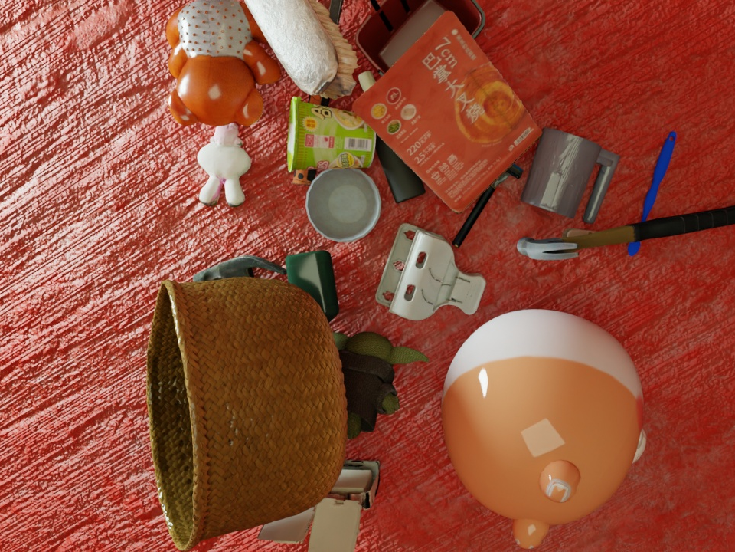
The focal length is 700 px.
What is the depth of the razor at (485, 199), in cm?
99.9
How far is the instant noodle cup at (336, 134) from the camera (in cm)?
93.8
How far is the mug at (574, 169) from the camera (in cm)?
96.5
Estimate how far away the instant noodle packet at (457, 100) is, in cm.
88.8
